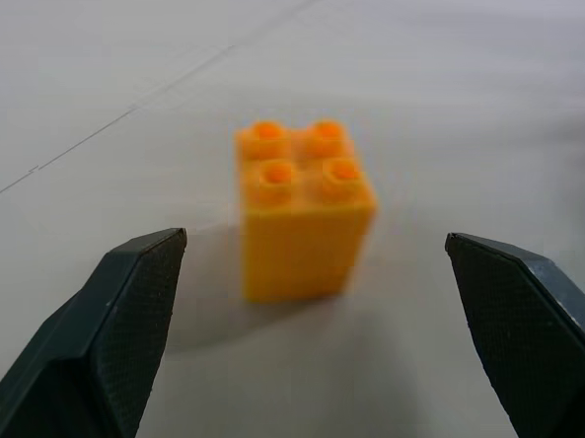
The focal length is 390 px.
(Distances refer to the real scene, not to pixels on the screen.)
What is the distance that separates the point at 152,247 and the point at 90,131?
0.122m

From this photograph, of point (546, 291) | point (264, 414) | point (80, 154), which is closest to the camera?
point (546, 291)

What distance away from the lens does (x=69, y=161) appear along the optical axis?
0.160 metres

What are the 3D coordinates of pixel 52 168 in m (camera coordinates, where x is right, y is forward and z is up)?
(-0.098, 0.157, 0.021)

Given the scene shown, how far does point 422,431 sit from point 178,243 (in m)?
0.075

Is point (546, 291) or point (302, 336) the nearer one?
point (546, 291)

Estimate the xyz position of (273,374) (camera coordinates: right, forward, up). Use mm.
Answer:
(-5, 101, -41)

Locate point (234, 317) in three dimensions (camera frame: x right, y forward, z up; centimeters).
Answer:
(-1.7, 11.3, -2.8)

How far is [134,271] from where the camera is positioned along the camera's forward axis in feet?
0.226

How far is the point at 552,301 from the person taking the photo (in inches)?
2.51

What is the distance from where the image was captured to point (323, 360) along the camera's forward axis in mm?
106

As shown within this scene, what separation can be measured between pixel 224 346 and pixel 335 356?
0.031 meters

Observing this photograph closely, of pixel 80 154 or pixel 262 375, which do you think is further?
pixel 80 154

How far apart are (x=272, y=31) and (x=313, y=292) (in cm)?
21.0

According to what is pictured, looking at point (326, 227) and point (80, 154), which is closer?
point (326, 227)

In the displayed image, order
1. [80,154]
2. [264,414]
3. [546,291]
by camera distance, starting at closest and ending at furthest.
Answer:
[546,291]
[264,414]
[80,154]

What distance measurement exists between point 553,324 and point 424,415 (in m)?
0.044

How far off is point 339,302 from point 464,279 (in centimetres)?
3.8

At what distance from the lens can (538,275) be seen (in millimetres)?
69

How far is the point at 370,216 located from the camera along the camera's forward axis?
0.326 ft

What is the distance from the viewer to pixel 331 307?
11.7 cm

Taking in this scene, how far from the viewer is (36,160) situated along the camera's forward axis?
16.0cm

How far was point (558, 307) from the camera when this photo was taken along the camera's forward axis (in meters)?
0.063
